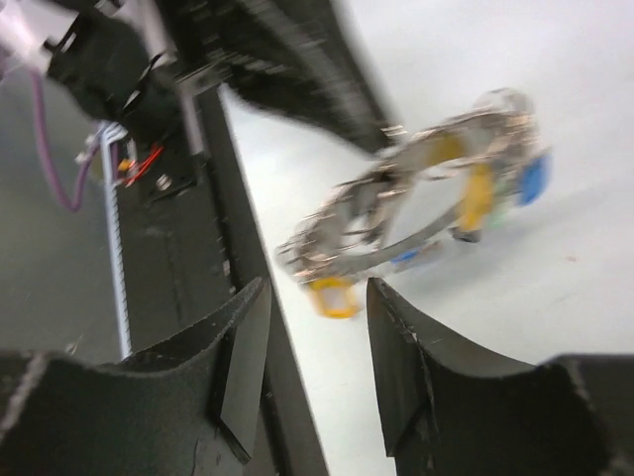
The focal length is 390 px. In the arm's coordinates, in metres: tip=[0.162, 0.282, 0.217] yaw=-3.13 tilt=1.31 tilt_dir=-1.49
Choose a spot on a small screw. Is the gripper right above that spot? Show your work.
Small screw: pixel (163, 182)
Spot straight below the gripper: (378, 353)
Gap right in the picture ≈ -0.230 m
Gap up in the picture ≈ 0.195 m
Picture right, in the arm's axes = (cos(yaw), sin(yaw)) = (cos(-3.13), sin(-3.13)) = (-1.000, -0.012)
Picture up, in the arm's axes = (-sin(yaw), cos(yaw)) = (0.012, -1.000)
Move = gap right × picture right + gap up × picture up = -0.230 × (-1.000, -0.012) + 0.195 × (0.012, -1.000) = (0.232, -0.192) m
Target = tip + move = (0.162, 0.282) + (0.232, -0.192) = (0.394, 0.090) m
Distance to move = √(0.232² + (-0.192)²) = 0.301 m
Lined up (within 0.02 m)? 0.301 ≥ 0.02, so no
